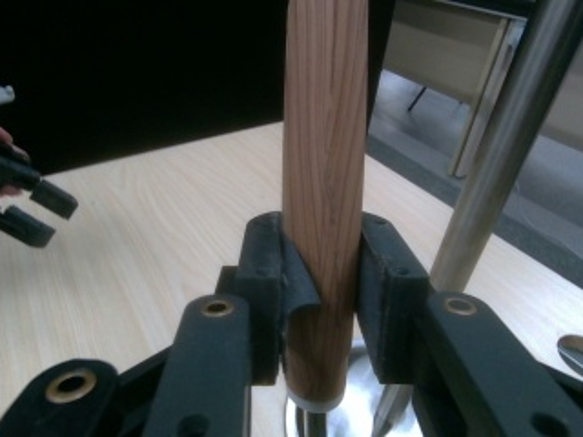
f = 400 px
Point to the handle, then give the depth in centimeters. (325,164), 8.5 cm
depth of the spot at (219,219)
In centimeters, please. Approximately 47.1 cm.
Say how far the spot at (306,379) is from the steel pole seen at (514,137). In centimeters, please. Approximately 11.8 cm.
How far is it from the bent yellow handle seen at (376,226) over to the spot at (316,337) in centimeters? Not in the image.
